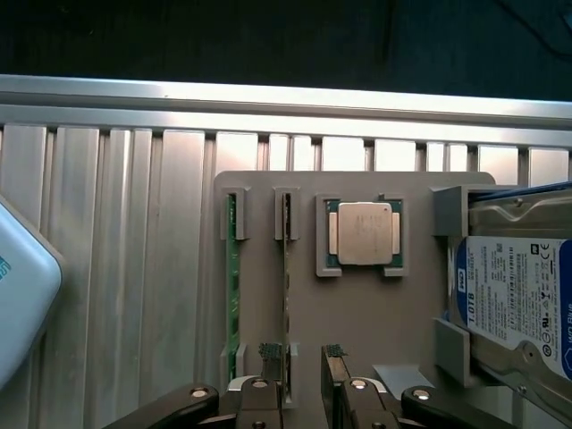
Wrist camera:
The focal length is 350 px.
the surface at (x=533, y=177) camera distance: 27 cm
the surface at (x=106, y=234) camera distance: 26 cm
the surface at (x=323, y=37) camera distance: 113 cm
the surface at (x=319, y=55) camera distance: 112 cm
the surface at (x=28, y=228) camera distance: 23 cm
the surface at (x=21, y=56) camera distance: 109 cm
